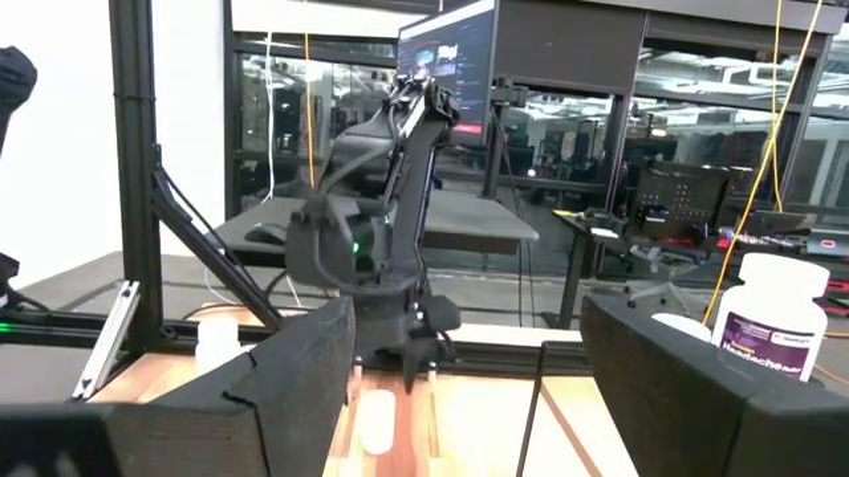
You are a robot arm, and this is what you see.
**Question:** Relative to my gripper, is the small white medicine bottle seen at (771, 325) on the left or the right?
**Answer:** right

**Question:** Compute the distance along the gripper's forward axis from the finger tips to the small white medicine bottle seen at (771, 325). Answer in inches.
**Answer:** 6.5 inches

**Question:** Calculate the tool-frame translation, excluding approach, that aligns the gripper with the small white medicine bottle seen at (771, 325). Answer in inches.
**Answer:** 9.2 inches right, then 4.3 inches down

